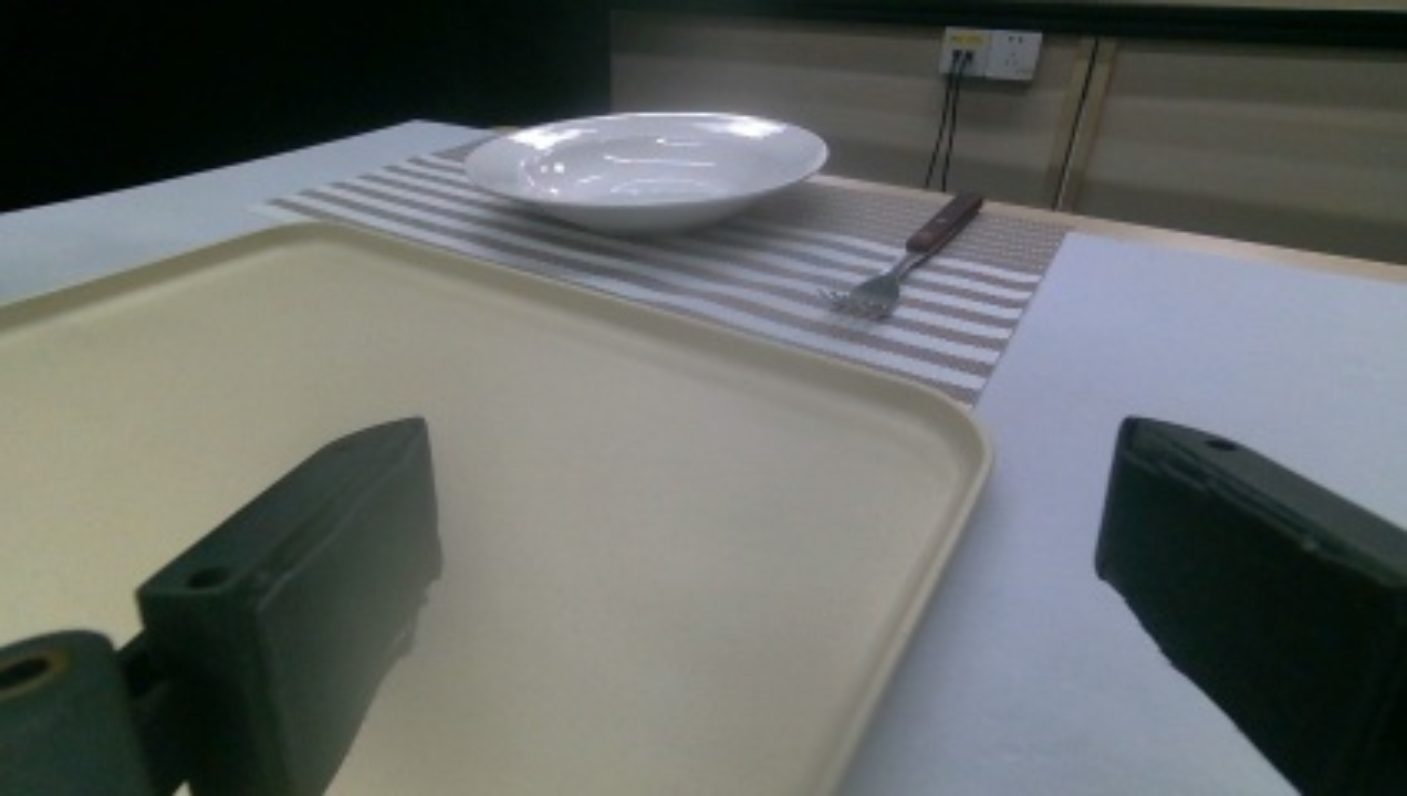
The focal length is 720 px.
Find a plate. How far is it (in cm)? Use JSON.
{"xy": [632, 174], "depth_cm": 48.0}
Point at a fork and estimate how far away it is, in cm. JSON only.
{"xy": [871, 300], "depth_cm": 32.7}
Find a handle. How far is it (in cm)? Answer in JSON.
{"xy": [944, 223], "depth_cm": 38.6}
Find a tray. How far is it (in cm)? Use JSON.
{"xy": [711, 489], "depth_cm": 21.3}
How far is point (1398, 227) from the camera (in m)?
1.163
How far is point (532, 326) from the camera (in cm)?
30.1
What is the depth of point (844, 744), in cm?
13.8
